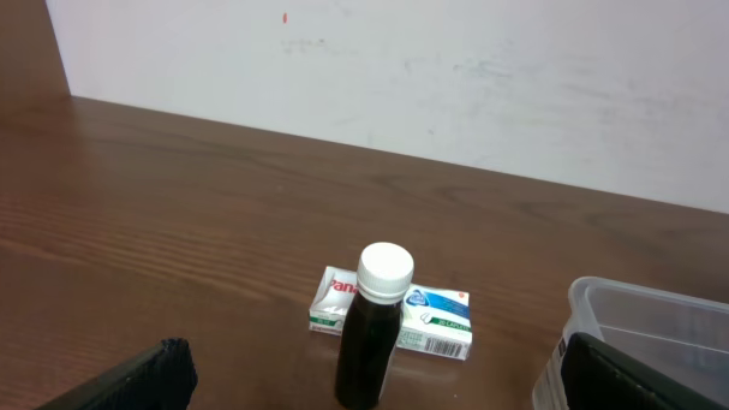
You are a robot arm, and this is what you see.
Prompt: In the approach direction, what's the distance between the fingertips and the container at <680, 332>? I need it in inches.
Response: Roughly 4.5 in

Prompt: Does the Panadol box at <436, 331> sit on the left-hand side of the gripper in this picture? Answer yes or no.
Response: No

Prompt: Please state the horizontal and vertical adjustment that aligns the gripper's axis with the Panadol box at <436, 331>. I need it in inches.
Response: Right by 2.0 in, down by 4.9 in

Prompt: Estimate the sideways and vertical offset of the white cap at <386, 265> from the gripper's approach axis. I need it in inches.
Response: Right by 0.4 in, down by 1.7 in

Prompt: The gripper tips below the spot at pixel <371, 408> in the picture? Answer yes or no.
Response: No

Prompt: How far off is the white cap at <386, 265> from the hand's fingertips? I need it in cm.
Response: Roughly 11.5 cm

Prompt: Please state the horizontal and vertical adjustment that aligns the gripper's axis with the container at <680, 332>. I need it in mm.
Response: Right by 196 mm, down by 98 mm

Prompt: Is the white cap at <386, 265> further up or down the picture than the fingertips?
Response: Up

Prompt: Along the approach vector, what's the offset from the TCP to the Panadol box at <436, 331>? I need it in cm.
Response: Roughly 14.6 cm

